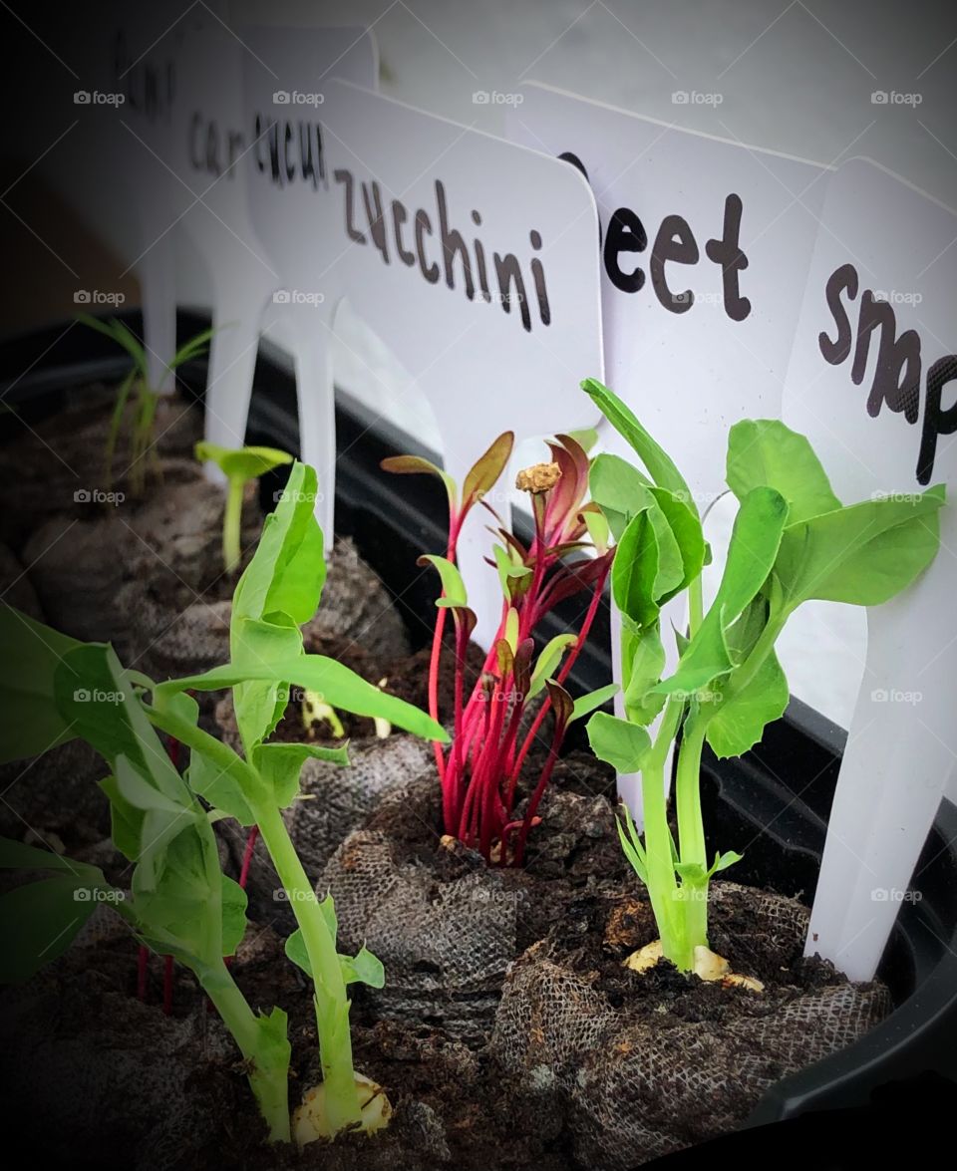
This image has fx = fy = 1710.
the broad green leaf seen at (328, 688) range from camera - 17.5 cm
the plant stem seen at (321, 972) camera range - 20.1 cm
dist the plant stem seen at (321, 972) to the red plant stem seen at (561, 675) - 5.9 cm
